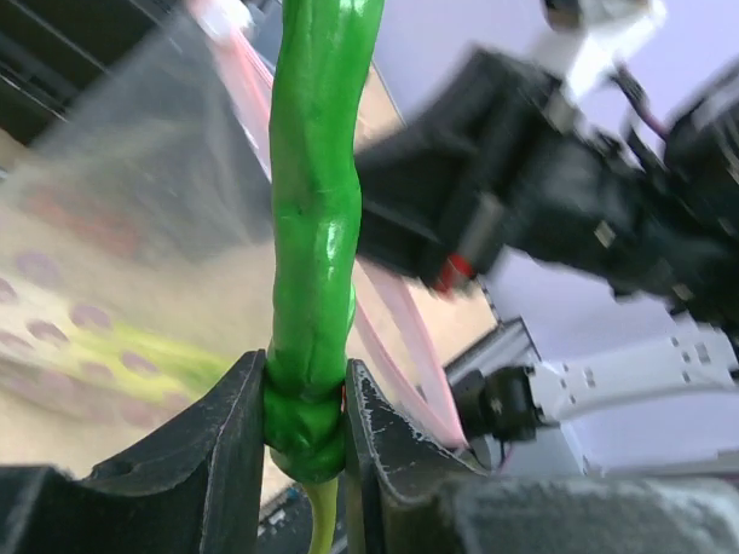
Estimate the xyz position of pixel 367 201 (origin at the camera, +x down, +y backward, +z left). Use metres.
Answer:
(-0.033, -0.231, 0.002)

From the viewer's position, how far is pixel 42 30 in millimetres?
328

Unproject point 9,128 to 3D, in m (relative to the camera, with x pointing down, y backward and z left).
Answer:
(-0.127, -0.423, 0.310)

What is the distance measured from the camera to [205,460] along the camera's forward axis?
7.4 cm

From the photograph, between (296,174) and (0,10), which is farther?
(0,10)

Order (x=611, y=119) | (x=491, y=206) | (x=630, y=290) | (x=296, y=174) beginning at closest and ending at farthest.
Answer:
(x=296, y=174) < (x=491, y=206) < (x=630, y=290) < (x=611, y=119)

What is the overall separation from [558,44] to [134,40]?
0.27m

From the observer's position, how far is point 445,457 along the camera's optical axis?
75 mm

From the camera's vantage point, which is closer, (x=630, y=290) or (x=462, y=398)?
(x=630, y=290)

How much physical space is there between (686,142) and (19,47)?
1.312ft

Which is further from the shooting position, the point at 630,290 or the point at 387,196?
the point at 630,290

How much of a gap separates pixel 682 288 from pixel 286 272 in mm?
221

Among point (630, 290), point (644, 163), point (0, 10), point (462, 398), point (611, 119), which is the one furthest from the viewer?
point (611, 119)

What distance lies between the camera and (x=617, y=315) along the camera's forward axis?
2.773 feet

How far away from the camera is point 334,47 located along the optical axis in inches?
3.68

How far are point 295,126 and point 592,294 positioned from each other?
850mm

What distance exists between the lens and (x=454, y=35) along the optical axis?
883 millimetres

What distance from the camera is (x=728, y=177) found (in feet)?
0.68

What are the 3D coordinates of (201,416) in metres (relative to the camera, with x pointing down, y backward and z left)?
(0.026, -0.095, 0.031)

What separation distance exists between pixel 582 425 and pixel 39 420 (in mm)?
862

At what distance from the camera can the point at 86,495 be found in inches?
1.19

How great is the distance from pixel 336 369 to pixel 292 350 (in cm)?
1.1

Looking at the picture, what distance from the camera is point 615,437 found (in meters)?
0.92
